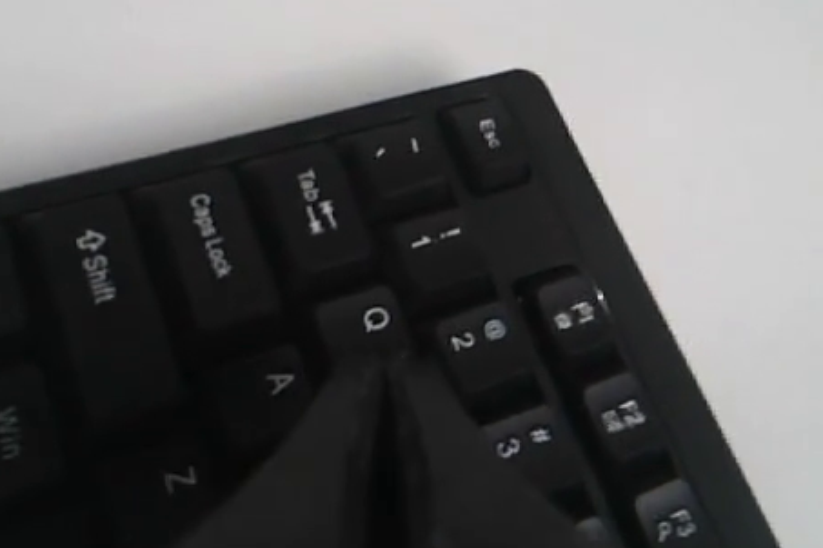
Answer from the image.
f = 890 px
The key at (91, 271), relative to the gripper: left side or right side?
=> Pretty sure it's left.
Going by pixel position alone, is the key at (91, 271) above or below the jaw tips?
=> In the image, the key at (91, 271) is above the jaw tips.
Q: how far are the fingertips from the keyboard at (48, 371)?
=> Around 0.054 m to the keyboard at (48, 371).
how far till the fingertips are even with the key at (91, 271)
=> Approx. 0.031 m.
